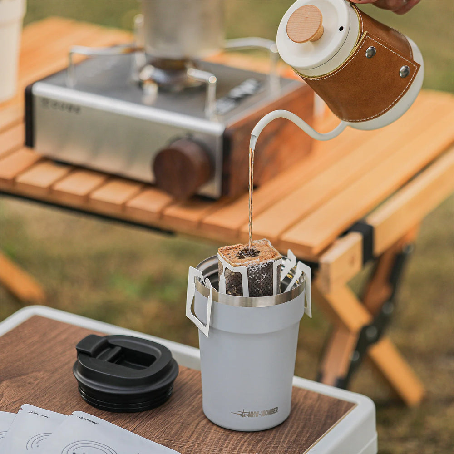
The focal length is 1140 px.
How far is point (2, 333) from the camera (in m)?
1.088
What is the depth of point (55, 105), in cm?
139.9
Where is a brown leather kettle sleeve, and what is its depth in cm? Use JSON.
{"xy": [368, 74], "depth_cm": 92.4}
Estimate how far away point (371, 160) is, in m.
1.486
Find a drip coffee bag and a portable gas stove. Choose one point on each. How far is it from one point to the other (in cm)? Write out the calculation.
Drip coffee bag: at (249, 269), depth ≈ 90.1 cm
Portable gas stove: at (166, 117), depth ≈ 133.6 cm
Difference across the image ≈ 18.5 cm
Depth difference = 133.6 - 90.1 = 43.5 cm
Distance = √(difference across the image² + depth difference²) = √(18.5² + 43.5²) = 47.3 cm
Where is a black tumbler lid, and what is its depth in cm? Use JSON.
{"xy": [124, 372], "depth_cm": 97.0}
